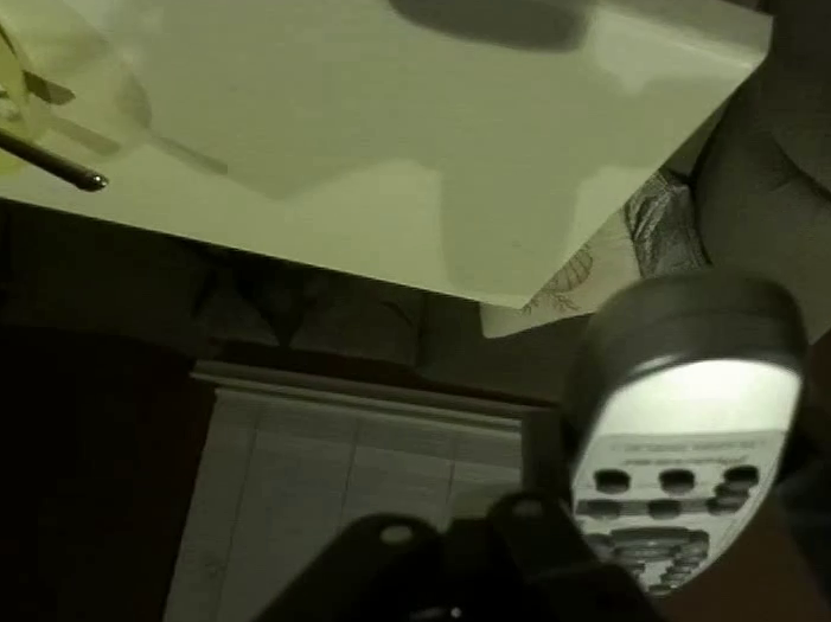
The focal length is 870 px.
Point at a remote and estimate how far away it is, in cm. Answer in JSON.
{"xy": [690, 433], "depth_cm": 14.2}
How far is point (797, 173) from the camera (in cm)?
149.1
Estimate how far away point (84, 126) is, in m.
0.327
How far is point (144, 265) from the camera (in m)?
1.959
